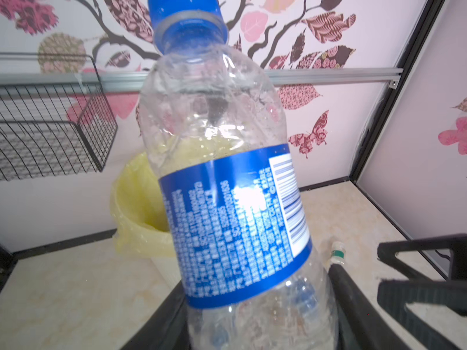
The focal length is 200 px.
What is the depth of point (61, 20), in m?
0.334
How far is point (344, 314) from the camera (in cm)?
7.2
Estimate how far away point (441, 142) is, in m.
0.592
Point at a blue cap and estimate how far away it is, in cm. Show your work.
Pixel: (171, 13)
Endpoints: (152, 26), (222, 16)
Span in the image = sqrt((222 - 152)^2 + (26 - 16)^2) = 71 px
True span ≈ 2.8 cm
Depth = focal length * true span / span in the image = 200 * 2.8 / 71 = 7.9 cm
